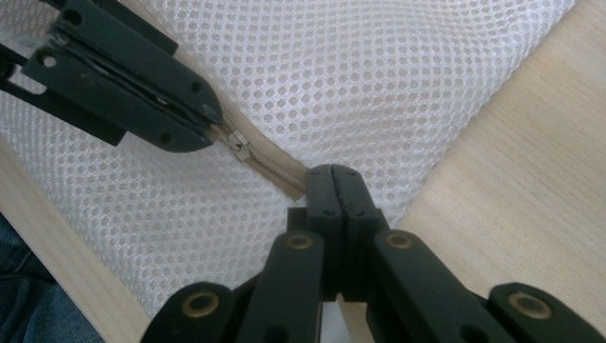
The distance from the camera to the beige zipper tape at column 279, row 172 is 10.8 centimetres.
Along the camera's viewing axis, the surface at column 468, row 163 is 11.5 centimetres out.
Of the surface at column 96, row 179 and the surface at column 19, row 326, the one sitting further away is the surface at column 19, row 326.
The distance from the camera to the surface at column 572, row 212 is 11.0 centimetres.
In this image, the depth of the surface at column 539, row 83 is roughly 11.8 centimetres.
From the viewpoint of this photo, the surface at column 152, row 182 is 11.1 centimetres away.
